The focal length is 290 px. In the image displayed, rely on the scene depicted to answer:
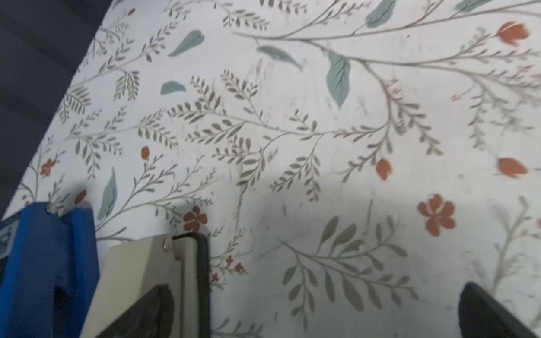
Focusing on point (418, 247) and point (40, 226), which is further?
point (40, 226)

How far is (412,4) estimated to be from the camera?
167mm

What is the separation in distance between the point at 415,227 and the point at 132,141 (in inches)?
7.49

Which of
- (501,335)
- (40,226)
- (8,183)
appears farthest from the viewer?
(8,183)

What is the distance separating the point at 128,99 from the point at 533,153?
10.28 inches

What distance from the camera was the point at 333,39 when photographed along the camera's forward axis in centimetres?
18.2

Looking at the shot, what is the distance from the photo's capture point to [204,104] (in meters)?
0.21

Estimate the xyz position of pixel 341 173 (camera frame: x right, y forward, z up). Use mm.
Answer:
(38, 152, -2)

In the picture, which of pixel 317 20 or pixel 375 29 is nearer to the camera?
pixel 375 29

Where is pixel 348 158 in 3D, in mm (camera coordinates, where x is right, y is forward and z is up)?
(43, 153, 6)

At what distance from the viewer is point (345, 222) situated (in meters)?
0.14

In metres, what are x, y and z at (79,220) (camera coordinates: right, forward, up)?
(-0.112, 0.198, -0.027)

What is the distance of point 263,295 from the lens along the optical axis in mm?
149

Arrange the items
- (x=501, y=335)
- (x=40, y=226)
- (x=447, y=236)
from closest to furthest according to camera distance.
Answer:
(x=501, y=335) < (x=447, y=236) < (x=40, y=226)

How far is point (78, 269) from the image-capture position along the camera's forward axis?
0.18 metres

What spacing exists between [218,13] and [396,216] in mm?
200

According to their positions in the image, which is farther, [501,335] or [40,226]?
[40,226]

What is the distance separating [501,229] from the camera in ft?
0.38

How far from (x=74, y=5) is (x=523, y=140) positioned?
41.1cm

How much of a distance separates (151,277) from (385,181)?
4.48 inches

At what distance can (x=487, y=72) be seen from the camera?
0.14 metres

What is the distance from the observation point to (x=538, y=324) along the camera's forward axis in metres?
0.10
